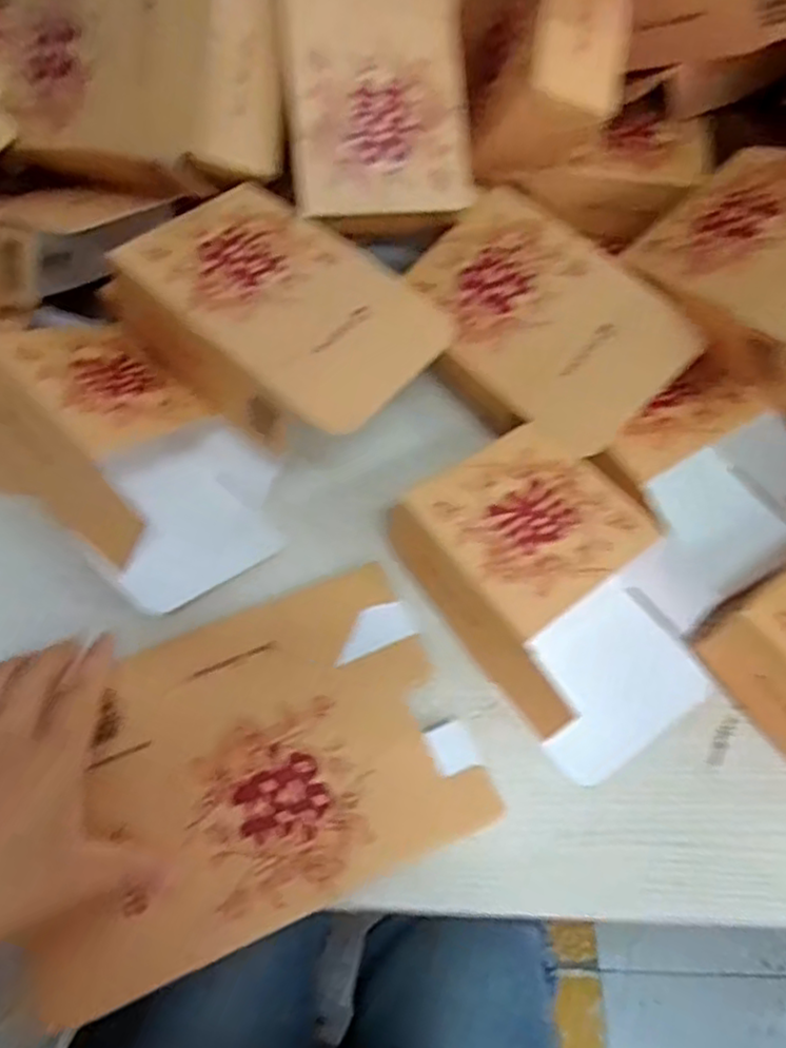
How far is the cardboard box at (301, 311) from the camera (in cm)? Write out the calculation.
Edge pixels: (166, 222), (383, 408)
True span ≈ 16.1 cm
Span in the image = √((383 - 166)² + (408 - 222)²) = 286 px
Focal length ≈ 710 px
Depth = focal length × true span / span in the image = 710 × 16.1 / 286 = 40.0 cm
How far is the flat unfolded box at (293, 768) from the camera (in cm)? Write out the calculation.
Edge pixels: (24, 944), (463, 728)
True span ≈ 23.5 cm
Span in the image = √((463 - 24)² + (944 - 728)²) = 489 px
Depth = focal length × true span / span in the image = 710 × 23.5 / 489 = 34.1 cm
